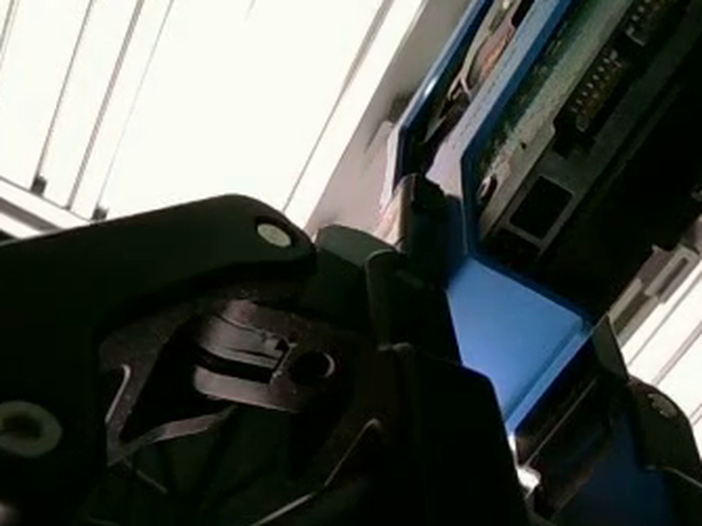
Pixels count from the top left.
Q1. I'm trying to figure out if the spot at (608, 462) or the spot at (246, 141) is closer to the camera. Which? Reply in plain English.
A1. Of the spot at (246, 141) and the spot at (608, 462), the one nearer the lens is the spot at (608, 462).

Q2. Along the camera's viewing axis, how much farther is the spot at (227, 462) than the spot at (204, 252)? Reply in plain English.
A2. The front-to-back separation from the spot at (204, 252) back to the spot at (227, 462) is 1275 mm.

Q3. Camera-to-spot at (28, 210) range? Reply in plain English.
A3. The distance from the camera to the spot at (28, 210) comes out to 534 mm.

Q4. Give me the direct distance from the spot at (227, 462) to the spot at (28, 210). Reply in plain English.
A4. The distance from the spot at (227, 462) to the spot at (28, 210) is 917 mm.

Q5. Need depth of the spot at (74, 392) from the camera. Reply in plain English.
A5. From the viewpoint of this photo, the spot at (74, 392) is 76 mm away.

Q6. Kindly provide the distance between the spot at (204, 252) and the spot at (74, 392). Reply in plain English.
A6. The spot at (74, 392) lies at a distance from the spot at (204, 252) of about 29 mm.

Q7. what's the real distance the spot at (608, 462) to the spot at (566, 478)
Reply in plain English.
A7. The direct distance between the spot at (608, 462) and the spot at (566, 478) works out to 10 mm.

